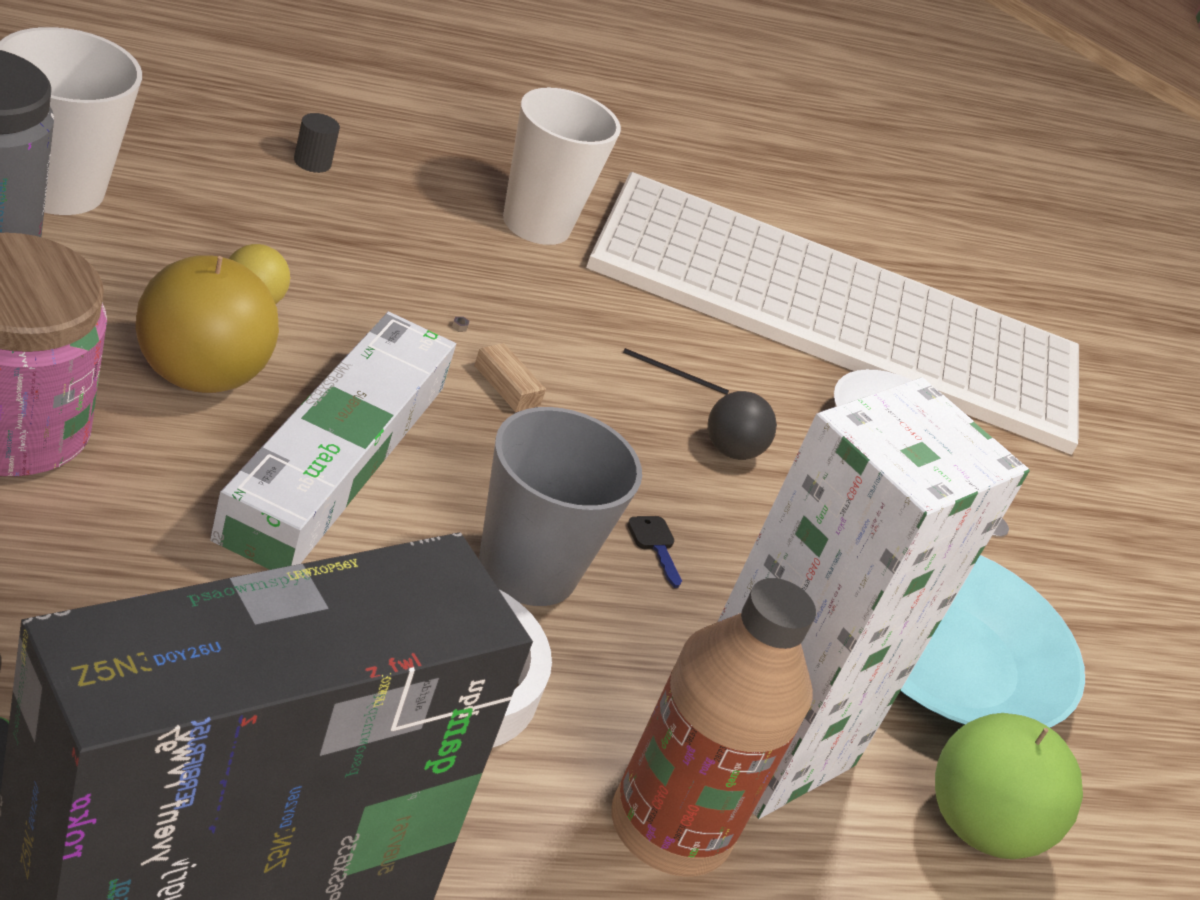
Question: Depth reading at the box at <332, 444>?
1: 0.93 m 2: 0.54 m 3: 1.61 m 4: 0.32 m
Answer: 1: 0.93 m

Question: Teleop here, how wide is the box at <332, 444> so I can set the jaws?
1: 0.03 m 2: 0.05 m
Answer: 2: 0.05 m

Question: Planning a pinch grasp: is the cup at <556, 162> narrower than the 0.03 m finger gap?
1: No 2: Yes
Answer: 1: No

Question: For this image, determine the depth of the cup at <556, 162>.
1: 2.27 m 2: 8.68 m 3: 4.44 m 4: 1.16 m
Answer: 4: 1.16 m

Question: How long do you think the cup at <556, 162> is?
1: 0.11 m 2: 0.16 m 3: 0.04 m 4: 0.07 m
Answer: 1: 0.11 m

